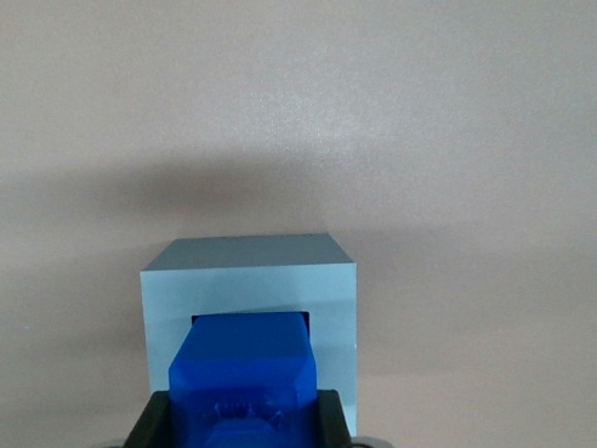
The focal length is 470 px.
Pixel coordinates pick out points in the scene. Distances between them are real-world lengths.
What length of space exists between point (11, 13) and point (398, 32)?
0.210 metres

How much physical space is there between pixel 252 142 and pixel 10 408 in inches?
8.66

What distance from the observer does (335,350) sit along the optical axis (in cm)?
20.4

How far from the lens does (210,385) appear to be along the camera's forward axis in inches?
5.57

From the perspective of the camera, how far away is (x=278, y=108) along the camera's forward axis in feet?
0.865

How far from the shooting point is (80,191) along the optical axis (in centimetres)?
26.1

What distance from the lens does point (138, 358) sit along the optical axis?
27.6cm

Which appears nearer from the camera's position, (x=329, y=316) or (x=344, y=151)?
(x=329, y=316)

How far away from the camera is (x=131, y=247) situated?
0.267 m

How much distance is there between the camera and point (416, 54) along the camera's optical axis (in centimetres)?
26.6

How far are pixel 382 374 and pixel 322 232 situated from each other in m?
0.098

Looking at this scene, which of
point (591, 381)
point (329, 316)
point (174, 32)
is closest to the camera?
point (329, 316)

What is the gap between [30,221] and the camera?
0.856ft

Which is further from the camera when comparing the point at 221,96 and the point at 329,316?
the point at 221,96

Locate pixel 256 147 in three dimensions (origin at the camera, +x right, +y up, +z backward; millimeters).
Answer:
(-24, 43, -265)

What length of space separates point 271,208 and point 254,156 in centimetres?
3.1

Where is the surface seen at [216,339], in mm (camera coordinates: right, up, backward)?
(-30, -42, -168)

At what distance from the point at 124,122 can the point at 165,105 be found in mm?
25

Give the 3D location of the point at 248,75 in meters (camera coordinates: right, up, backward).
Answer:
(-0.028, 0.082, -0.260)

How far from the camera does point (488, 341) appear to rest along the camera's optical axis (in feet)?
0.956

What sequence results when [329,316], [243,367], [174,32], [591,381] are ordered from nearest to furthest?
1. [243,367]
2. [329,316]
3. [174,32]
4. [591,381]

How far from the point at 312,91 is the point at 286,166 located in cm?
4.4

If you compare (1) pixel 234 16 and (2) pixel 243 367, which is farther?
(1) pixel 234 16
